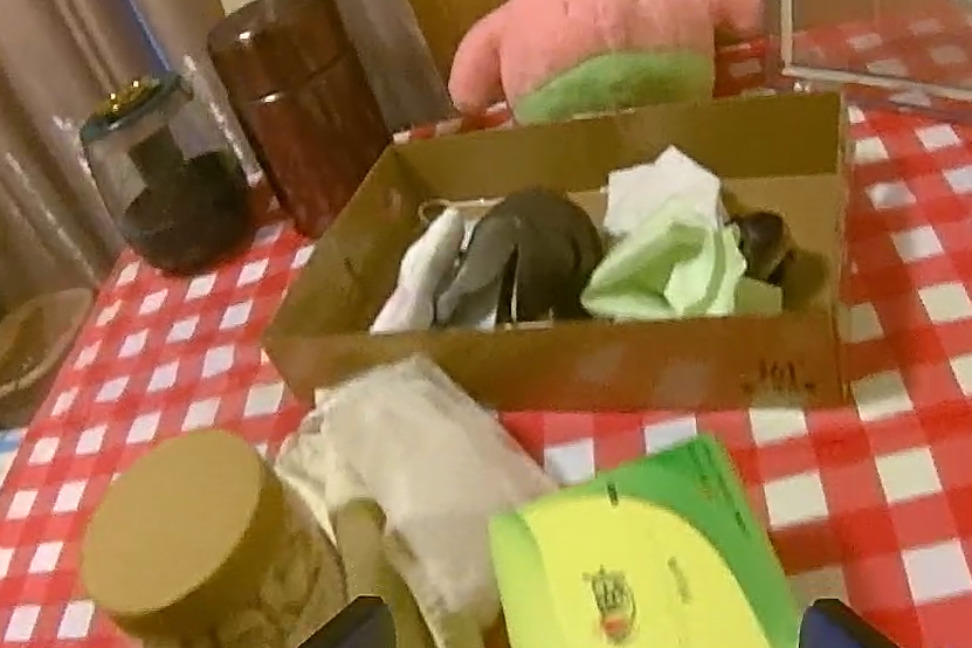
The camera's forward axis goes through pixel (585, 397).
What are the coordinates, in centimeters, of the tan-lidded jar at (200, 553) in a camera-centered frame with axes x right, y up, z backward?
(-14.5, -5.4, -29.3)
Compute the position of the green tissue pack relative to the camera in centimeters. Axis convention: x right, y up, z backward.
(1.6, -6.6, -28.3)
